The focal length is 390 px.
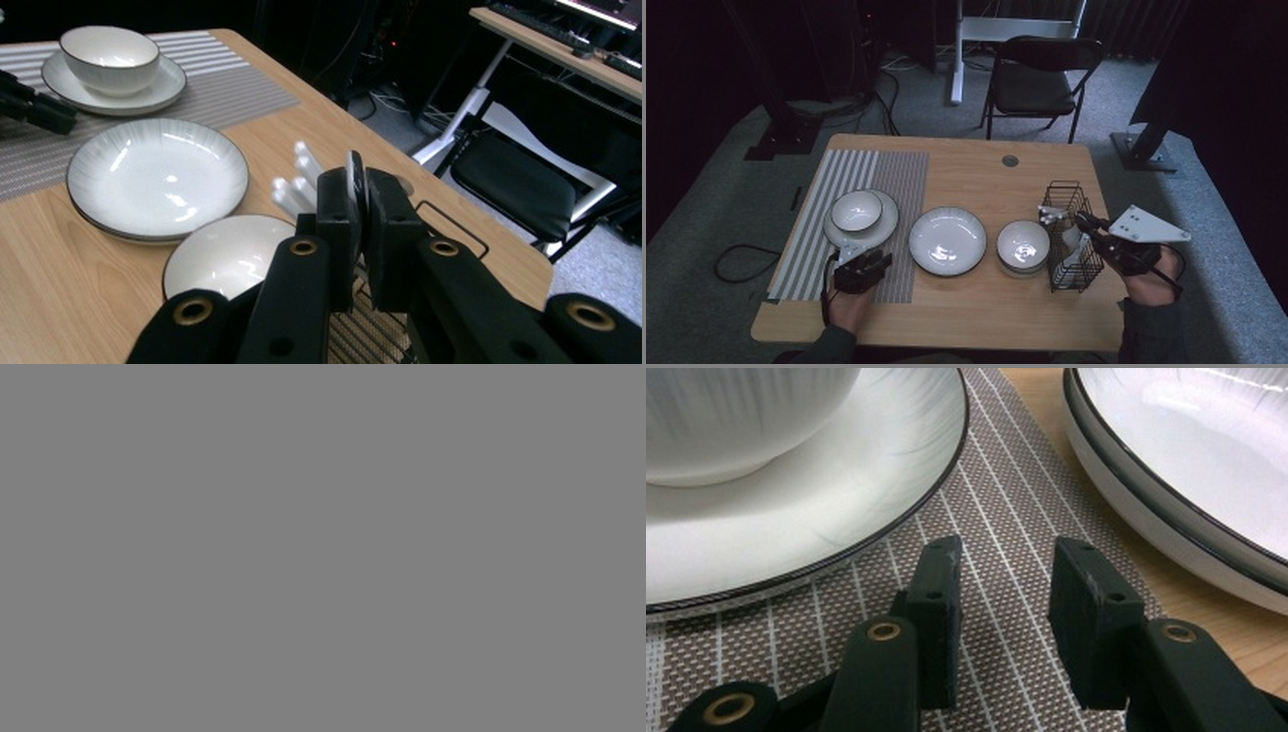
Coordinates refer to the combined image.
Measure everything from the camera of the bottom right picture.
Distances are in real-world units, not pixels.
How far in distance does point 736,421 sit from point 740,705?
0.197ft

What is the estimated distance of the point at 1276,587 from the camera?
0.109 meters

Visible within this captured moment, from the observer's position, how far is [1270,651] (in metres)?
0.138

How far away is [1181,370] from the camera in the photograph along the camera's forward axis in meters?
0.217

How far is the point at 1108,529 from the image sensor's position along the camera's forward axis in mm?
160

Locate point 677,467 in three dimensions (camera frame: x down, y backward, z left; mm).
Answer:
(-18, -88, 65)

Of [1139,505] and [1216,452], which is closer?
[1139,505]

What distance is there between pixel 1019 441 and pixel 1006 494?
0.128ft

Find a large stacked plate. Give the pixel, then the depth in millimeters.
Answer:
[1220,457], 197 millimeters

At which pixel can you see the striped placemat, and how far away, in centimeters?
[1005,494], 16.0 centimeters

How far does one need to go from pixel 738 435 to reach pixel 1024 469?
114 mm

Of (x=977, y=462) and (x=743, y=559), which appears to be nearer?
(x=743, y=559)

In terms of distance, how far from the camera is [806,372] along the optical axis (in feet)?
0.290

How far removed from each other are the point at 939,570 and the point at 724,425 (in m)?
0.055

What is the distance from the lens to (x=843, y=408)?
16.0cm

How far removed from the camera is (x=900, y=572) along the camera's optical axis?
0.128 meters

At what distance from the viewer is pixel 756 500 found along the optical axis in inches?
4.89

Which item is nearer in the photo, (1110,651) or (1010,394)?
(1110,651)

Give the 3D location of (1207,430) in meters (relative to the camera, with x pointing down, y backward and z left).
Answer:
(-0.065, -0.209, -0.130)
